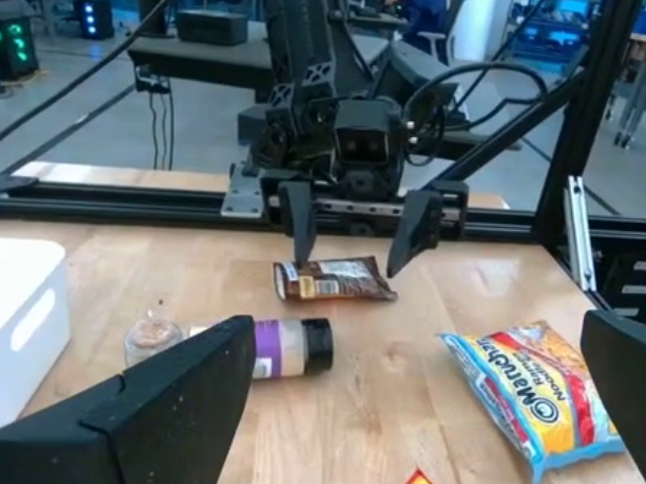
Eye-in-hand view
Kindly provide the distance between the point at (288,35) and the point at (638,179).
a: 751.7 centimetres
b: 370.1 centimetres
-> b
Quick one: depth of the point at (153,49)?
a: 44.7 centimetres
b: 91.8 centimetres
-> b
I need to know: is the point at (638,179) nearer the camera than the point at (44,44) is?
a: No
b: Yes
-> b
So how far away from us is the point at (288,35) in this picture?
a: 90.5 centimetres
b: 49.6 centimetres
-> b
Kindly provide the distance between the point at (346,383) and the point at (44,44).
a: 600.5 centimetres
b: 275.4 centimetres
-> a
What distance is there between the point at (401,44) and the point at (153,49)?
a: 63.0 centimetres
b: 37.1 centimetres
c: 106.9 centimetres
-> a
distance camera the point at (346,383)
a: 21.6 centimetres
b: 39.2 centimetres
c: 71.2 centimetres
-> b
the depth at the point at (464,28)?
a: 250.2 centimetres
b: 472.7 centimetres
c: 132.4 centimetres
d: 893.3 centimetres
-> b
